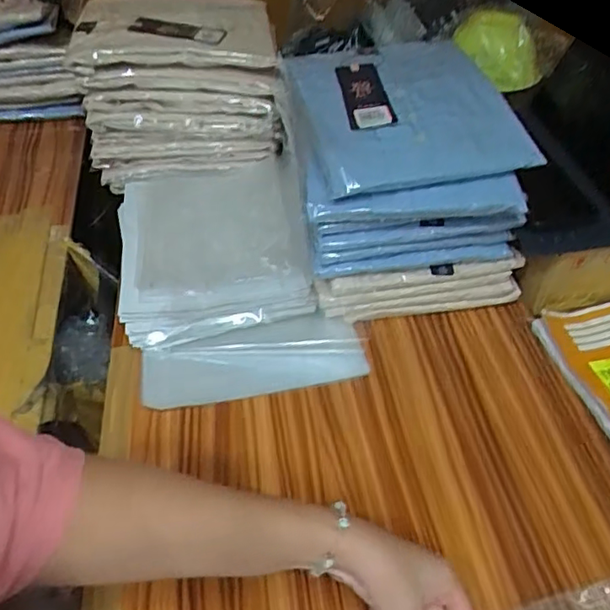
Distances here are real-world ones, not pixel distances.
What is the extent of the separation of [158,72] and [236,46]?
113 millimetres

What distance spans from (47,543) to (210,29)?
669 mm

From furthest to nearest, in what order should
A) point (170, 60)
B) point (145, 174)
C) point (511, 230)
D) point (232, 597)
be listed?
point (145, 174) > point (170, 60) > point (511, 230) > point (232, 597)

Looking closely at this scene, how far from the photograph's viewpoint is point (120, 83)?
0.735 meters

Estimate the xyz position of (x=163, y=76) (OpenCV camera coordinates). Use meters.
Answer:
(-0.177, -0.288, 0.731)

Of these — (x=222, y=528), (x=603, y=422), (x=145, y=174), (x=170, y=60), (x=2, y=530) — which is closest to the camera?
(x=2, y=530)

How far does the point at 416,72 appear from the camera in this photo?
2.136 feet

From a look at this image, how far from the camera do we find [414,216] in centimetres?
58.0

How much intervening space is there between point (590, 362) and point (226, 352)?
386 millimetres

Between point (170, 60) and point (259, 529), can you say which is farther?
point (170, 60)

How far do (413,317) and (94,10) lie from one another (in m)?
0.604

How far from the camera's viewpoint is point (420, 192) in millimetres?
565

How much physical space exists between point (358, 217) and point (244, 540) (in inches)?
12.82

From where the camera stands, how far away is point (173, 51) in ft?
2.316

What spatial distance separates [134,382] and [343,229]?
0.892 feet

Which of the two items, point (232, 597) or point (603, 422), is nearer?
point (232, 597)

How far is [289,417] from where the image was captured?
1.917 feet

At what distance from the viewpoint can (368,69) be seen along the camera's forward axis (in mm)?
659

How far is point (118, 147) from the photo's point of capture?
786mm

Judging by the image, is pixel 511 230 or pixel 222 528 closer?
pixel 222 528

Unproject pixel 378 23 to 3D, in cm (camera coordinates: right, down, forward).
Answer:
(9.5, -36.5, 75.3)

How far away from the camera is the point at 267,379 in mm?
627

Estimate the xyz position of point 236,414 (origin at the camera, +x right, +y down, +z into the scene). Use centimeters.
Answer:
(-6.9, 11.0, 58.2)
